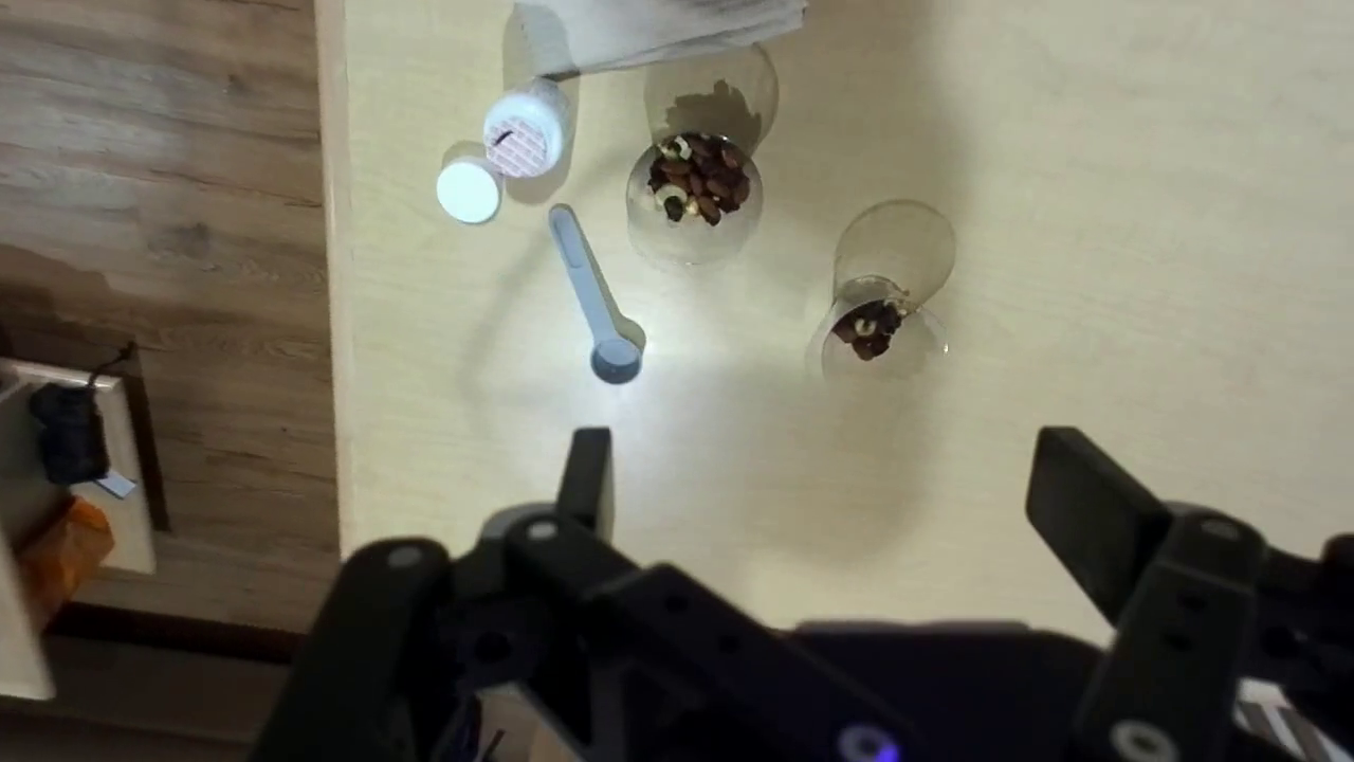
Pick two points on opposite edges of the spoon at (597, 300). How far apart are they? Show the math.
Real size ≈ 14.2 cm
Edges: (570, 210), (623, 383)
Size in the image = √((623 - 570)² + (383 - 210)²) = 181 px
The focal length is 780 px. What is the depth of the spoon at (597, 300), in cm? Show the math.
Distance from the camera = focal length × real size / size in the image = 780 × 14.2 / 181 = 61.2 cm
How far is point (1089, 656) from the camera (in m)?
0.094
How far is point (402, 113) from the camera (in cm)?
53.7
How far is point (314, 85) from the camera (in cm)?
126.6
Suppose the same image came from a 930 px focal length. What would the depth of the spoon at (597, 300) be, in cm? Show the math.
Distance from the camera = focal length × real size / size in the image = 930 × 14.2 / 181 = 73.0 cm
